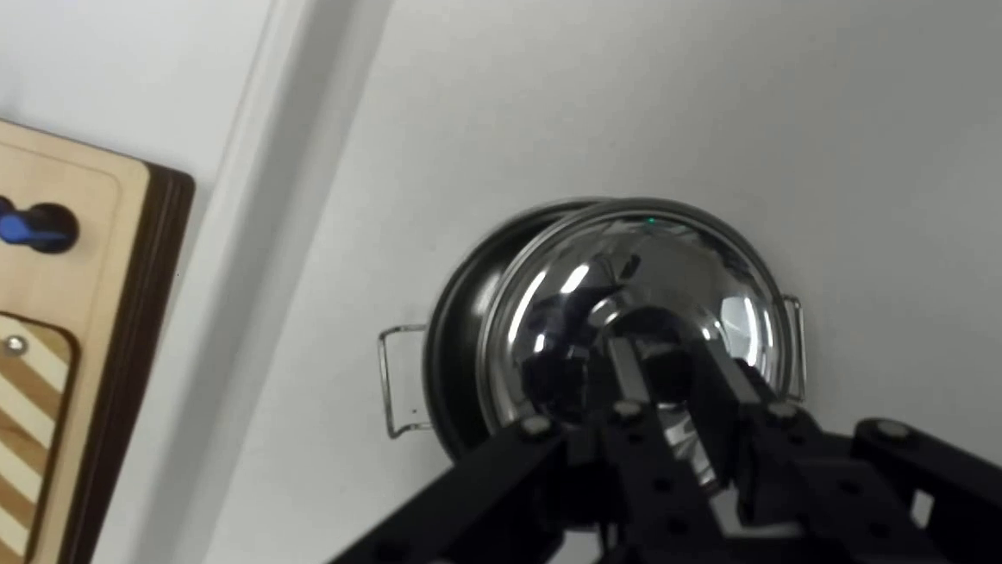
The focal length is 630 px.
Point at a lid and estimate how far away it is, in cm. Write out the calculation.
Position in the image: (640, 270)
Opposite edges: (494, 299), (792, 347)
Size in pixels = √((792 − 494)² + (347 − 299)²) = 302 px
True size ≈ 9.1 cm
Distance from the camera = focal length × true size ÷ size in pixels = 630 × 9.1 ÷ 302 = 19.0 cm
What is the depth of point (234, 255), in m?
0.212
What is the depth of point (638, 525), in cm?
9.0
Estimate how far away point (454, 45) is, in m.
0.218
